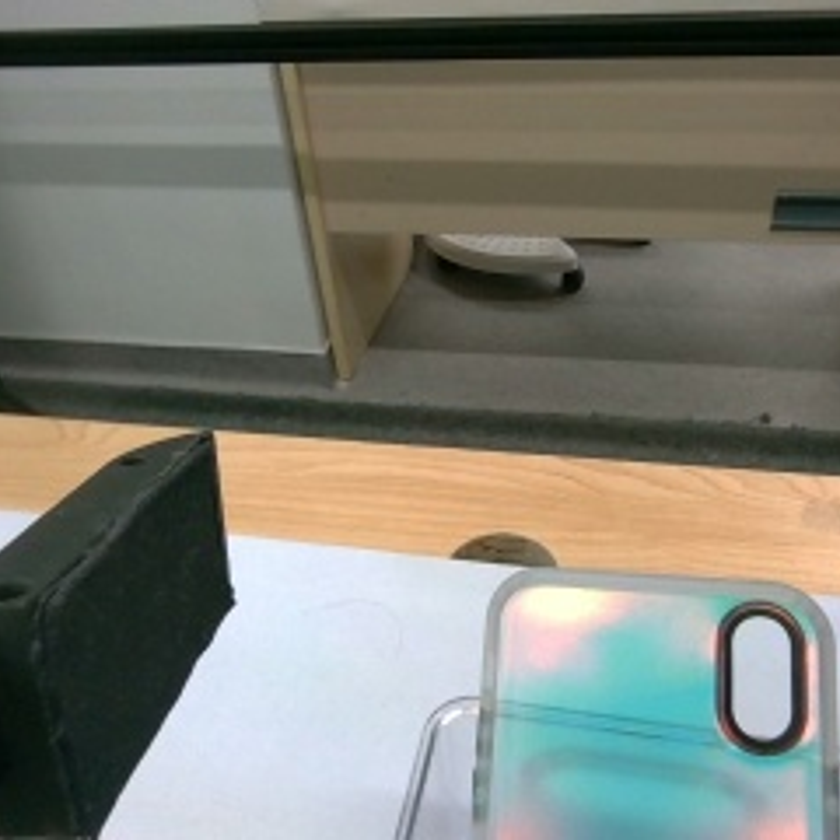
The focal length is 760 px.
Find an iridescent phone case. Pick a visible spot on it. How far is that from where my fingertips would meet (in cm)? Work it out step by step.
Where the fingertips would meet: at (537, 463), depth ~ 11.2 cm
Iridescent phone case: at (621, 757), depth ~ 16.7 cm
Ahead = object depth - fingertip depth = 16.7 - 11.2 = 5.5 cm
Right of the fingertips ~ 2.3 cm
Down from the fingertips ~ 6.8 cm
Total distance = sqrt(ahead**2 + right**2 + down**2) = sqrt(5.5**2 + 2.3**2 + 6.8**2) = 9.0 cm
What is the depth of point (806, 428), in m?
1.415
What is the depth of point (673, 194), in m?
1.258
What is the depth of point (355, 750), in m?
0.247
